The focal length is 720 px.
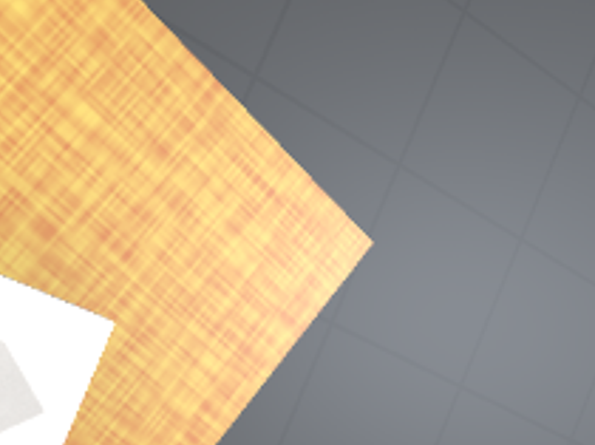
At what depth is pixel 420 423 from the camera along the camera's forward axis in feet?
0.83

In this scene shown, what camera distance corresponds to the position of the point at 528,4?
27.7 cm

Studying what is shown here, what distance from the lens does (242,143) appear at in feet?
0.74

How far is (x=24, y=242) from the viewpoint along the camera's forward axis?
0.641 ft

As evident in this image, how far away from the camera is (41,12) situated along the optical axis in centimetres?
20.0
